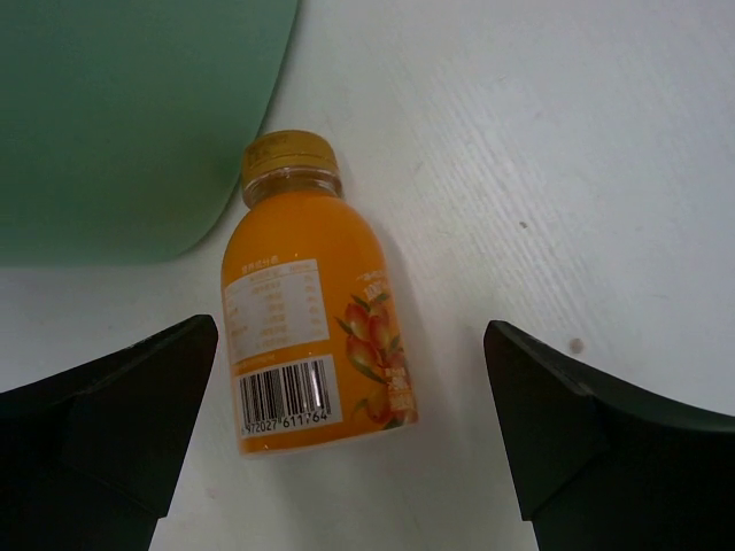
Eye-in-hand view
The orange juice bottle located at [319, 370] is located 22 mm from the end effector's fingertips.
